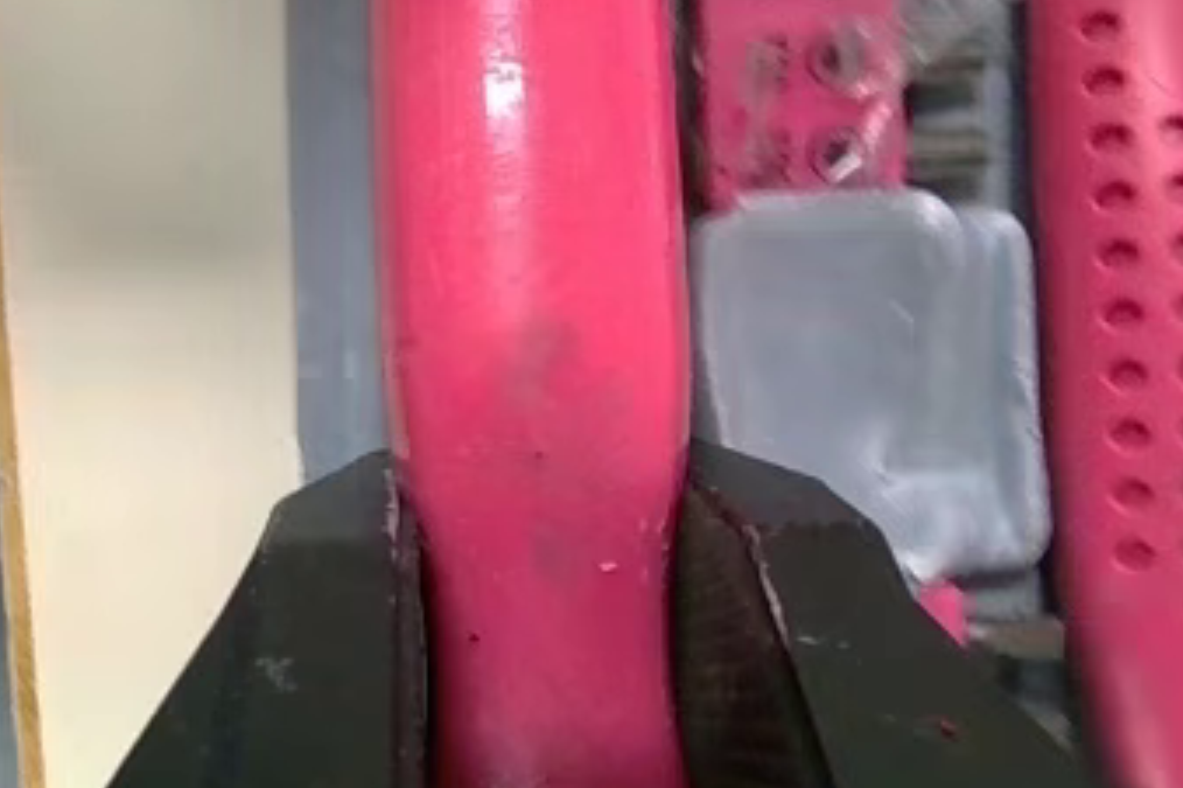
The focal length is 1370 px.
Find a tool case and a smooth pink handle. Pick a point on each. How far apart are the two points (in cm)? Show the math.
Tool case: at (866, 323), depth ≈ 10.8 cm
Smooth pink handle: at (530, 176), depth ≈ 8.9 cm
Gap across the image ≈ 2.9 cm
Depth gap = 10.8 − 8.9 = 1.9 cm
Straight-line distance = √(gap across the image² + depth gap²) = √(2.9² + 1.9²) = 3.5 cm
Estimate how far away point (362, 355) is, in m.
0.112
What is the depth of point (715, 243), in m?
0.109
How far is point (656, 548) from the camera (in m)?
0.086
